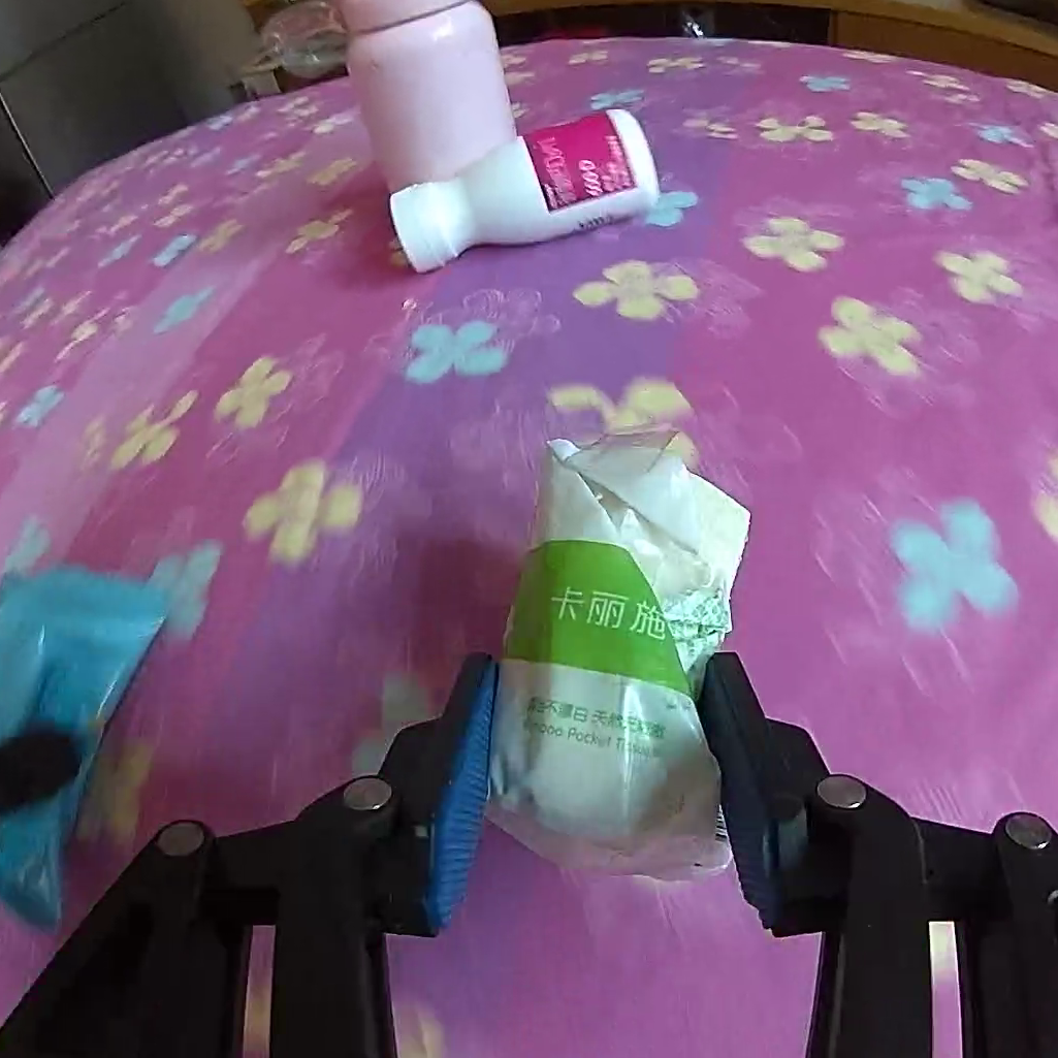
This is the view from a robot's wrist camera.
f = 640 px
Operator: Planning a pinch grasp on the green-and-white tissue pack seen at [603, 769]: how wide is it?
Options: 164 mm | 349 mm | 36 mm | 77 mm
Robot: 36 mm
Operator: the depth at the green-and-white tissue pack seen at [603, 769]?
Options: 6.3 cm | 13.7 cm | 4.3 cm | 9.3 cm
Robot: 9.3 cm
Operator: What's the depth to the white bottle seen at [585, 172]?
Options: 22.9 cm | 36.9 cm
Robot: 22.9 cm
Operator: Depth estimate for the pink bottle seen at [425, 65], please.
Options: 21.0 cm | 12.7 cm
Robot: 21.0 cm
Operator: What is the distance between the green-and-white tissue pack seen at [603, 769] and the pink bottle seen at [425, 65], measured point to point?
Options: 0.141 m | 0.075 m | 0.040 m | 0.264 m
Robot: 0.264 m
